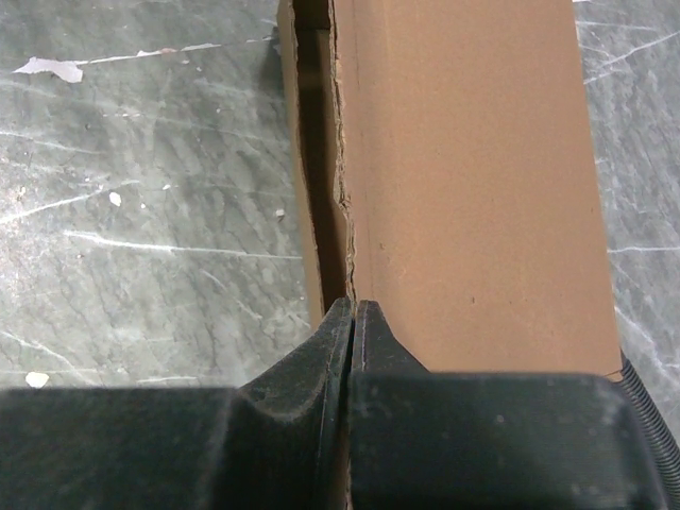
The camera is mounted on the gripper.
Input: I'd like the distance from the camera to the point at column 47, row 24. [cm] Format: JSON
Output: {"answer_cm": 28.2}
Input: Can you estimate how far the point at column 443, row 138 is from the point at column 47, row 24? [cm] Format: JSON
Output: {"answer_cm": 24.5}
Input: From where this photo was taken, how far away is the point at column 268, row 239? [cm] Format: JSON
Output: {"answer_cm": 29.6}
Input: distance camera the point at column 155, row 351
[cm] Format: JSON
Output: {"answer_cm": 27.5}
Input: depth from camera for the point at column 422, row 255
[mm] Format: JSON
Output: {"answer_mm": 202}
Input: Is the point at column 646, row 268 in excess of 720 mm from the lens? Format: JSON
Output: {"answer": false}
